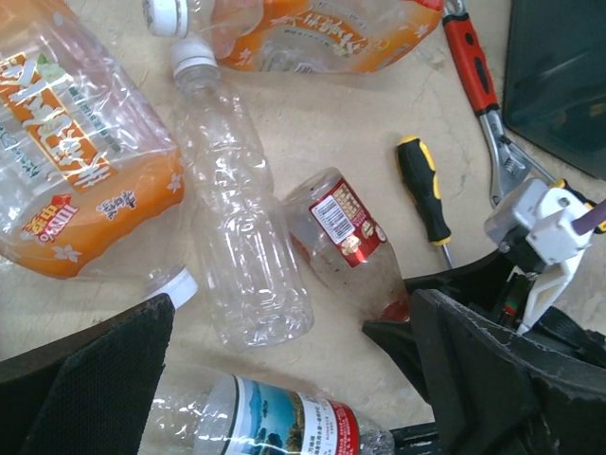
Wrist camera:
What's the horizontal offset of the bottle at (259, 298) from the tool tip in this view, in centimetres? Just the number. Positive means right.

-2.8

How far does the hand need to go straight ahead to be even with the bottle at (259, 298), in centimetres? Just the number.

5.1

